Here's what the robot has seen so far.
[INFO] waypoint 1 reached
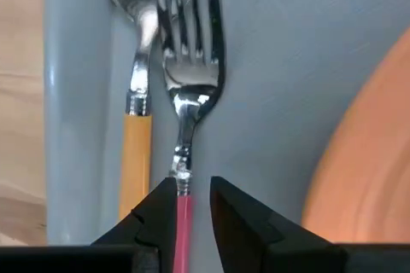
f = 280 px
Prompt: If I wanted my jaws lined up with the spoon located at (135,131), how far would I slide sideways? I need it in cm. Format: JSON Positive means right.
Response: {"right_cm": -2.6}

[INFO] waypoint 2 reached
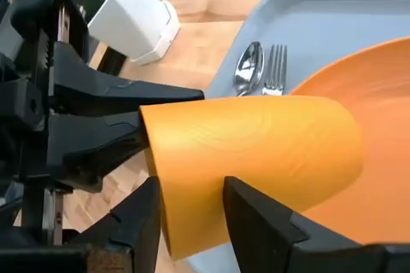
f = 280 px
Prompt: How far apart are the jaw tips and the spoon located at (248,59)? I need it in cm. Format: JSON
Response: {"answer_cm": 27.7}

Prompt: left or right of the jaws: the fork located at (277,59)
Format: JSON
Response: {"answer": "right"}

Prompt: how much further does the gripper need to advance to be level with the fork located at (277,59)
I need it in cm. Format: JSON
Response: {"answer_cm": 24.6}

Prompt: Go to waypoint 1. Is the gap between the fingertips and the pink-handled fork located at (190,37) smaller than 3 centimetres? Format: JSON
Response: {"answer": false}

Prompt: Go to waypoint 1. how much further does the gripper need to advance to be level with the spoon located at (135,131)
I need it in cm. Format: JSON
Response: {"answer_cm": 1.9}

